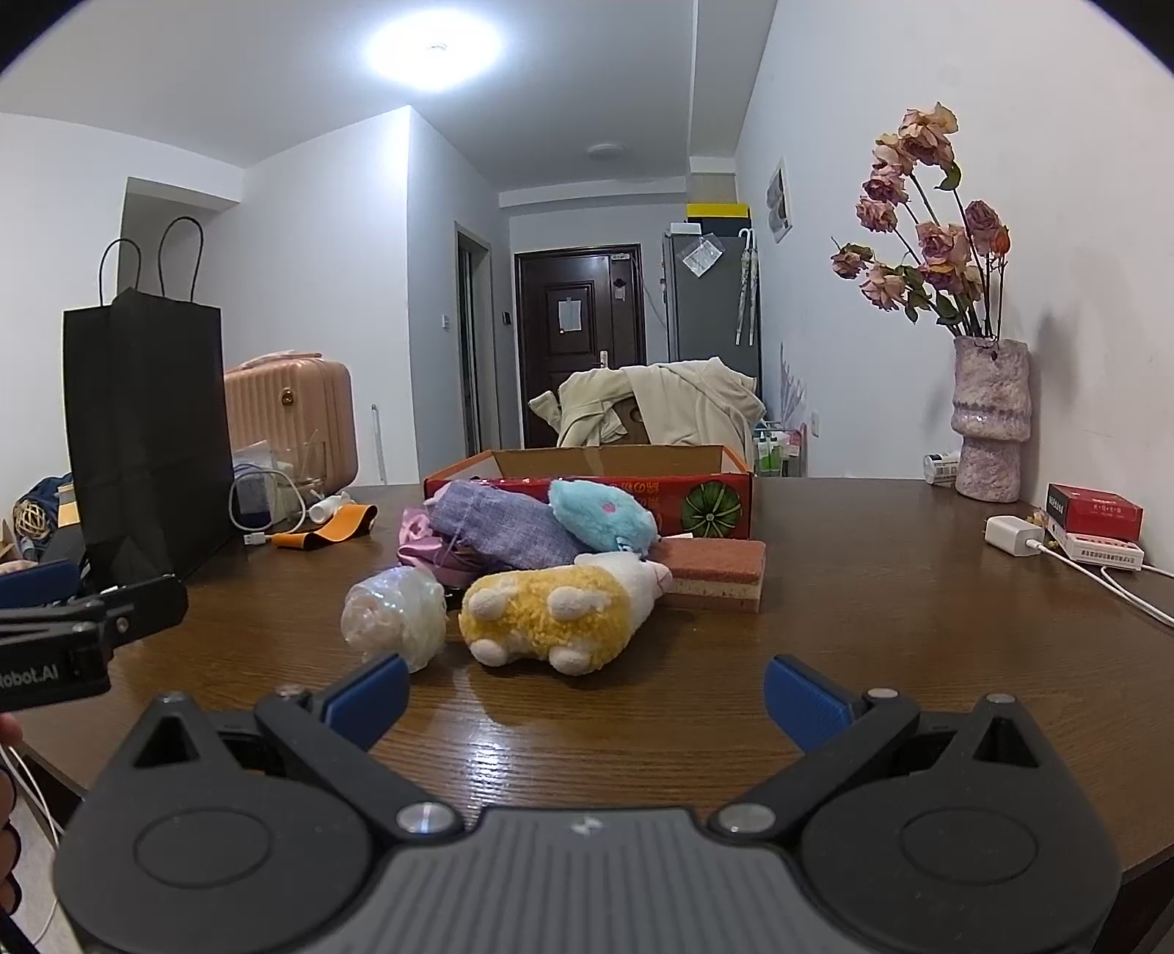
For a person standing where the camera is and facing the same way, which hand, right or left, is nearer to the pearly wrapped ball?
left
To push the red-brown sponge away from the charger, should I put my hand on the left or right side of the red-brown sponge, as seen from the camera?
right
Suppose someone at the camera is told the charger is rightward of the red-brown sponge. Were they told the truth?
yes
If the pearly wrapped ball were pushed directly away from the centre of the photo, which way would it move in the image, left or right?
left
